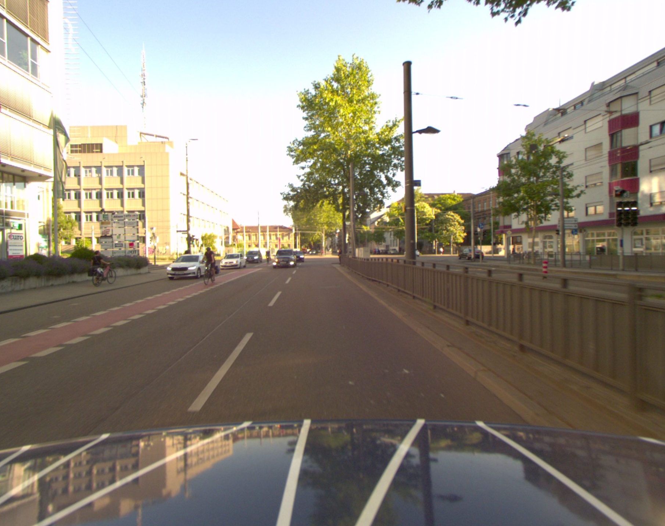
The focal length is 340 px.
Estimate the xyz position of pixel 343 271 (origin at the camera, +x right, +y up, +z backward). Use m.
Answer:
(0.60, -0.57, -23.18)

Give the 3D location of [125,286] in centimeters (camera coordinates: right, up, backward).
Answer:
(-1026, -116, -1574)

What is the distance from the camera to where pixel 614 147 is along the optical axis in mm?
31718

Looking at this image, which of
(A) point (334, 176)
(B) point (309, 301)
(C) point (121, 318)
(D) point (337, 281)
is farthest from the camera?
(A) point (334, 176)

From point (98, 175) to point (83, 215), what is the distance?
8.82 m

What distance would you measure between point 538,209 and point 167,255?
63389 mm

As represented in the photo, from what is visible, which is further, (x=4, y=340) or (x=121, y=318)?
(x=121, y=318)

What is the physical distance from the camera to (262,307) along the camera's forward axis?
31.7 ft

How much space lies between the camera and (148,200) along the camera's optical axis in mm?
65554

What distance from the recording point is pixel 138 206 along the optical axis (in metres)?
65.4

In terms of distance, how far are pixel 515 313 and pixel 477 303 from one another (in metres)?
0.87

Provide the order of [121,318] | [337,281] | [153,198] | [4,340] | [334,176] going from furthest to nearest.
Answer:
[153,198]
[334,176]
[337,281]
[121,318]
[4,340]

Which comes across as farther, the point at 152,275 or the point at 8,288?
the point at 152,275

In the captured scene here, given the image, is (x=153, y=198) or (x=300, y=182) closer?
(x=300, y=182)

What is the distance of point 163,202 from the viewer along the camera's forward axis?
216 ft

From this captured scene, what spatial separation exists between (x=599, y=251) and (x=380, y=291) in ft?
112

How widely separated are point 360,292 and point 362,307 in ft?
9.49

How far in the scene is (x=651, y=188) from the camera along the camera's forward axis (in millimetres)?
29266

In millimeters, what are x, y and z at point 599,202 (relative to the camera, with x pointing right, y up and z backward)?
(25272, 5790, -34042)

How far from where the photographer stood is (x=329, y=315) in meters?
8.81

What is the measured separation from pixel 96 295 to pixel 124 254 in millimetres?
10144

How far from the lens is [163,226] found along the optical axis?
190 feet

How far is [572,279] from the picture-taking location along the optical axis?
18030 millimetres
